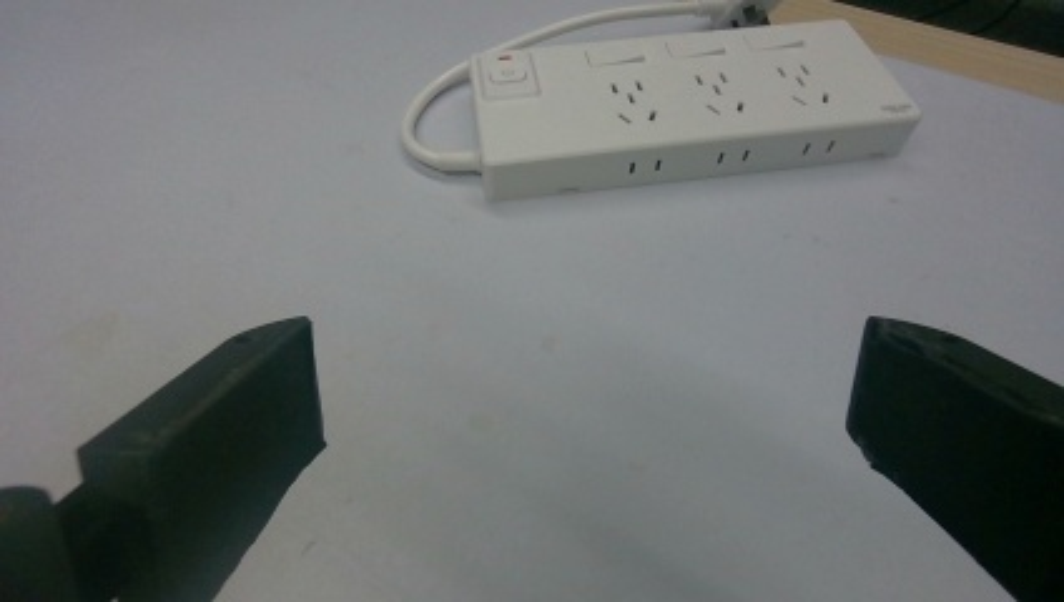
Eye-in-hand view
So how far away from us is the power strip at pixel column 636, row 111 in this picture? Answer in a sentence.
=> The photo places the power strip at pixel column 636, row 111 at a depth of 26.1 centimetres.
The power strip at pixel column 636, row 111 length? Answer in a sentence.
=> The length of the power strip at pixel column 636, row 111 is about 20.9 centimetres.
